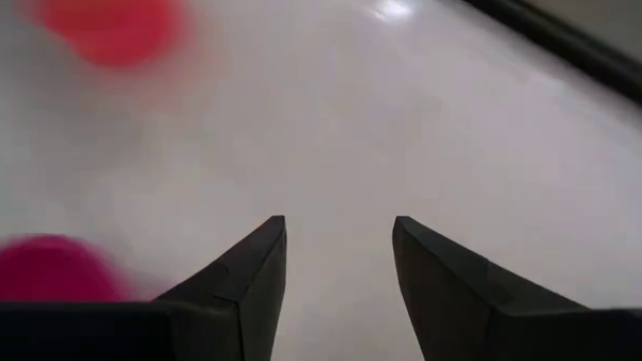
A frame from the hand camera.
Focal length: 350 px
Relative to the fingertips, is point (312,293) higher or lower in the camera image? lower
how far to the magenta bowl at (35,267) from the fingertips approximately 0.169 m
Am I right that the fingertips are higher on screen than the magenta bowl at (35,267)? yes
